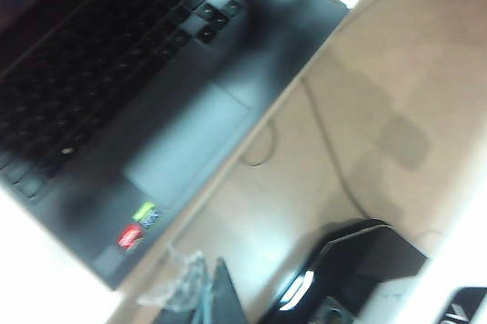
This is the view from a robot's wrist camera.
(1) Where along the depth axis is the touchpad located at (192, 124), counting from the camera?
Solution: Around 15.3 inches.
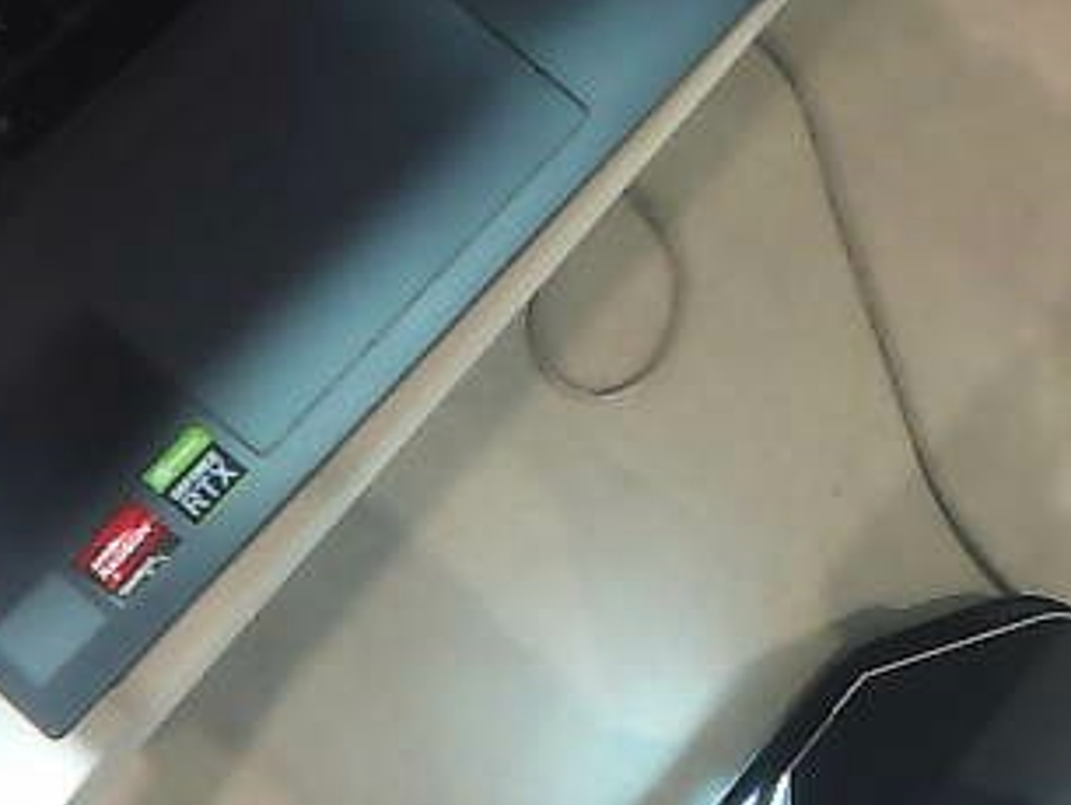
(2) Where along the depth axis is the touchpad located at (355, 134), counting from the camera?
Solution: Around 15.8 inches.
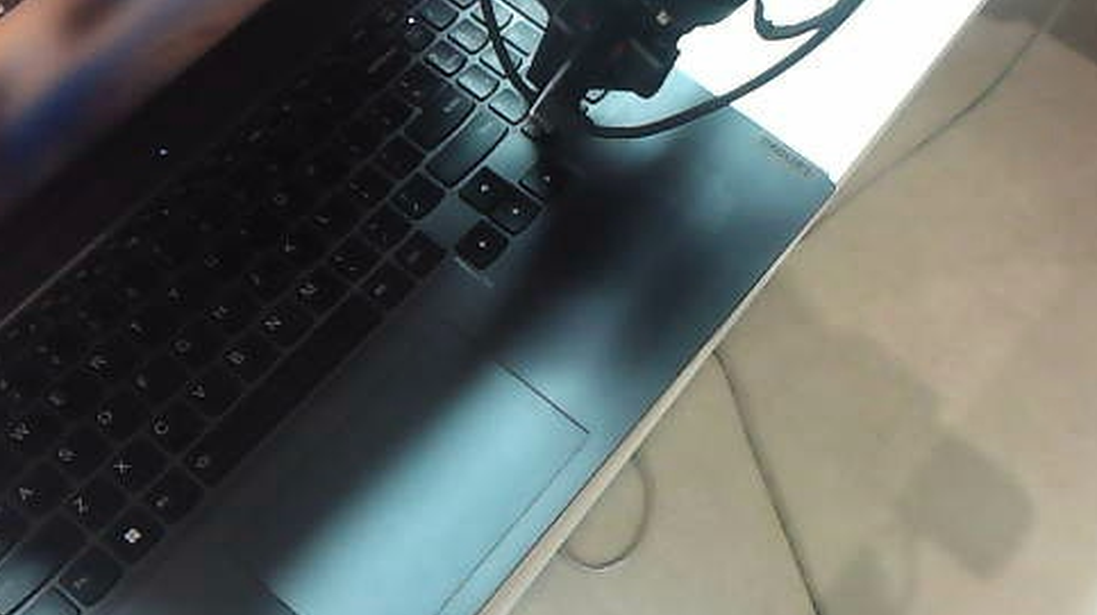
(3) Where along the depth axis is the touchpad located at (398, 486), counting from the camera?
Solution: Around 15.3 inches.
